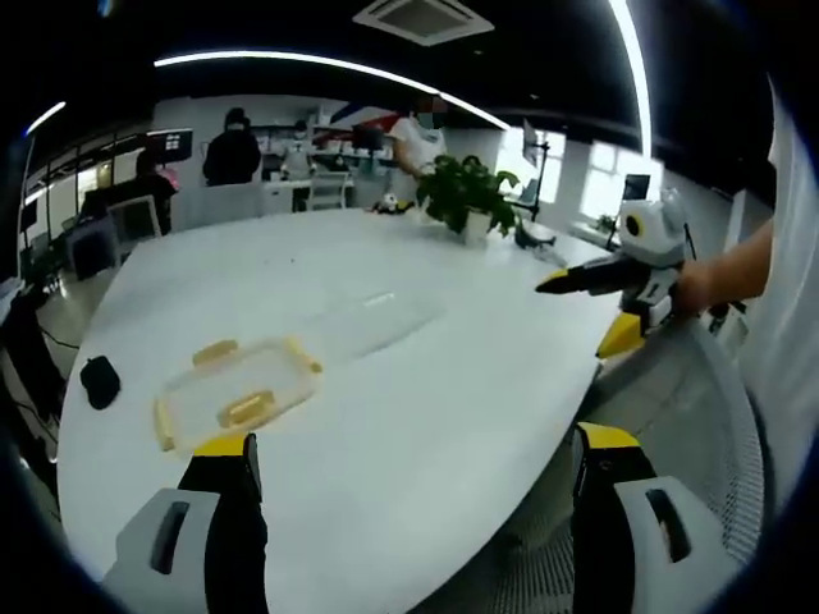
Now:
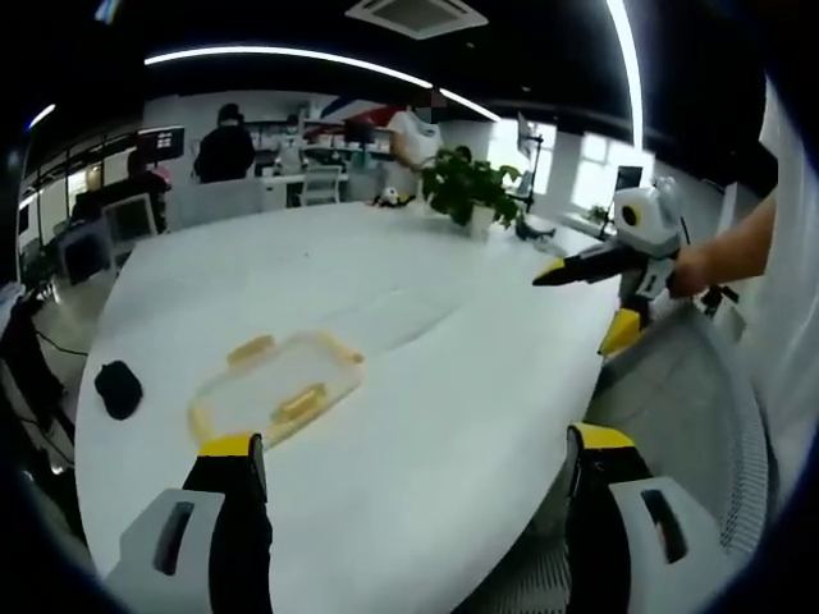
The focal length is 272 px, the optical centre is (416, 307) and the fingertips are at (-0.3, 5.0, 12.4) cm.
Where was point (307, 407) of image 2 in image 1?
[253, 413]
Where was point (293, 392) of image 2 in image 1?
[242, 396]
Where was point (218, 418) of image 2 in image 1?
[180, 414]
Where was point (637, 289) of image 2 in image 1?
[639, 295]
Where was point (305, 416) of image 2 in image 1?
[252, 421]
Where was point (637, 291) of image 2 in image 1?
[639, 297]
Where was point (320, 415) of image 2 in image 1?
[270, 420]
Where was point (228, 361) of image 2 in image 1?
[193, 361]
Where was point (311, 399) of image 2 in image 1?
[257, 406]
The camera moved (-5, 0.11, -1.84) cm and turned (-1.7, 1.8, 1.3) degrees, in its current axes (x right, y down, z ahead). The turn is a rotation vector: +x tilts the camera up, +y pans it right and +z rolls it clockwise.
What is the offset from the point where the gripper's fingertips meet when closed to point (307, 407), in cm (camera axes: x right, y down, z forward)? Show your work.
In image 1: (253, 413)
Lens distortion: too large to triangulate
Depth ≈ 21.8 cm
Right of the camera ≈ -9.7 cm
Down from the camera ≈ 8.9 cm
Offset = (right, down, depth) - fingertips = (-9.7, 8.9, 21.8) - (-0.3, 5.0, 12.4) = (-9.4, 3.9, 9.4) cm
Is that point where the fingertips would close? no
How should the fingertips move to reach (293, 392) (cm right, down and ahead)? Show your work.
In image 1: (242, 396)
Lens distortion: too large to triangulate
Depth ≈ 24.8 cm
Right of the camera ≈ -12.5 cm
Down from the camera ≈ 8.6 cm
Offset = (right, down, depth) - fingertips = (-12.5, 8.6, 24.8) - (-0.3, 5.0, 12.4) = (-12.2, 3.6, 12.4) cm
Is that point where the fingertips would close? no
